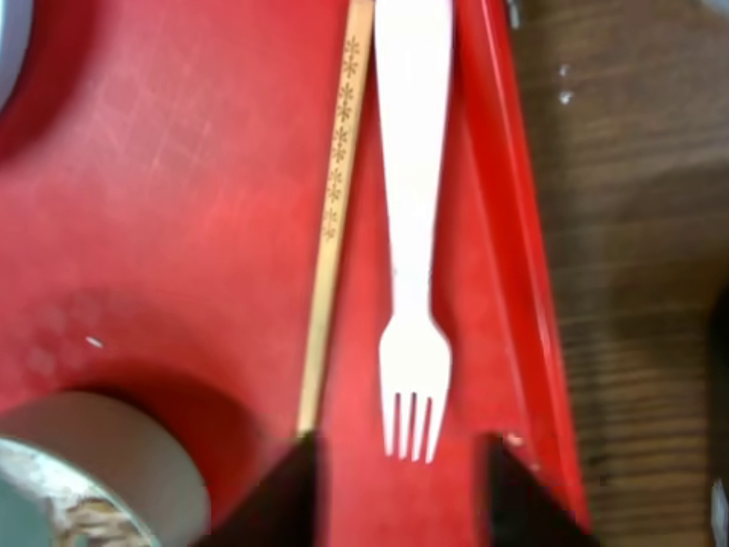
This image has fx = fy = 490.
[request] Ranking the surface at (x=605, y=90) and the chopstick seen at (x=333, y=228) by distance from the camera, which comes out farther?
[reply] chopstick seen at (x=333, y=228)
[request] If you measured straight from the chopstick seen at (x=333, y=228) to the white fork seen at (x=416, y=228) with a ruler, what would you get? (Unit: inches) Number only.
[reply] 1.2
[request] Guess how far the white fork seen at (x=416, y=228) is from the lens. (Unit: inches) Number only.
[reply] 6.2
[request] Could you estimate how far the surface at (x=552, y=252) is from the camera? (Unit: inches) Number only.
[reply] 6.3
